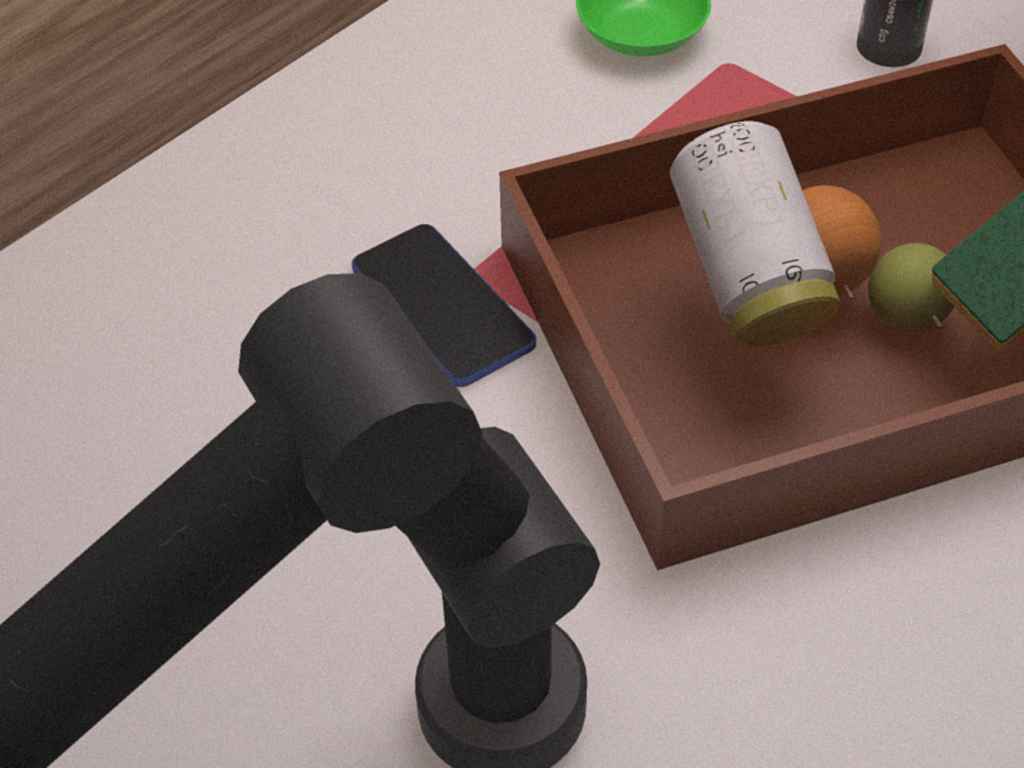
depth from camera for the phone @ (448,304)
Give it in metres. Digits only. Answer: 1.17
Say which is nearer to the lens: the bowl @ (643,23) or the jar @ (755,234). Answer: jar
Who is nearer to the camera, pixel (473,678) or pixel (945,211)? Answer: pixel (473,678)
I need to know which of pixel (709,710) and pixel (963,185) is farther from the camera. Answer: pixel (963,185)
Between the phone @ (448,304) and the bowl @ (643,23), what's the distance? Give it in metres. Digits only. Answer: 0.35
Looking at this photo, what's the depth of pixel (4,65)? Give it in metres. Digits only. Answer: 1.30
How much distance lies between pixel (664,245) and the jar @ (755,234), point to point? Give it in metres. Digits only. Answer: 0.17
